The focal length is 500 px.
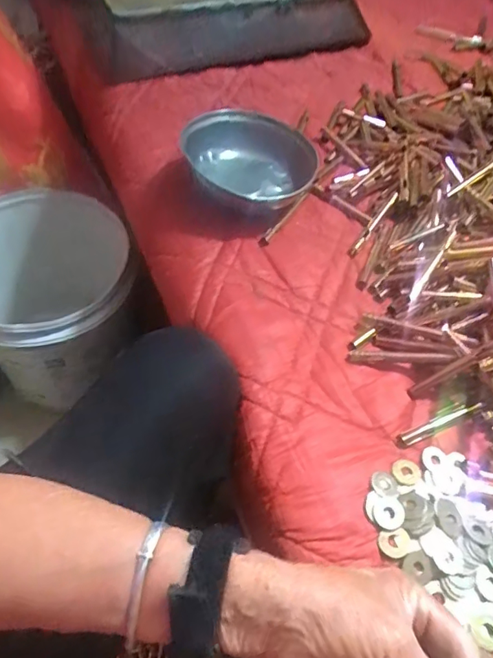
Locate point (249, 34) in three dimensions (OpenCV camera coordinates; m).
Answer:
(0.004, -0.375, 0.632)

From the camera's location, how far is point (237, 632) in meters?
0.263

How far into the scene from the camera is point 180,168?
534 mm

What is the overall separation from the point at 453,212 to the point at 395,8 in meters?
0.410

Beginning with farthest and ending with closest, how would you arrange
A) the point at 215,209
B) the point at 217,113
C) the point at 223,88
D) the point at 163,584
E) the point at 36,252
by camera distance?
the point at 36,252, the point at 223,88, the point at 217,113, the point at 215,209, the point at 163,584

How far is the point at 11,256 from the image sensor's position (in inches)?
34.51

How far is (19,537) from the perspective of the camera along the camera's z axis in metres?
0.271

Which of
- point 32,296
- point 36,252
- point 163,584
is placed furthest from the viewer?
point 32,296

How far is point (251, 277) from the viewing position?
0.469 m

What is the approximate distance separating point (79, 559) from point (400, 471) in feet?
0.776

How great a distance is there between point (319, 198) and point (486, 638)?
414 mm

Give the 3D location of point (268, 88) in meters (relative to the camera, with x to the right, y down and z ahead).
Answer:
(0.028, -0.308, 0.637)

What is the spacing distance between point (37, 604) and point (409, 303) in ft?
1.170

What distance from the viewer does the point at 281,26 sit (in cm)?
64.5

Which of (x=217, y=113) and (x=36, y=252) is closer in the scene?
(x=217, y=113)

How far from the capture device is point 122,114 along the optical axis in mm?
589

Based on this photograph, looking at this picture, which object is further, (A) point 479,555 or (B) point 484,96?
(B) point 484,96

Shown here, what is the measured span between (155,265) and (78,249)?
0.460 m

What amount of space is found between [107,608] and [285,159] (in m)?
0.460

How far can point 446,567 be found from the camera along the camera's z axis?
342 millimetres

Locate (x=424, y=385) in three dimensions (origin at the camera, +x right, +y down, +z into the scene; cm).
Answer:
(14.9, 4.8, 41.7)

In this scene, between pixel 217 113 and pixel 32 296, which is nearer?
pixel 217 113

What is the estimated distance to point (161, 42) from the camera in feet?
1.926
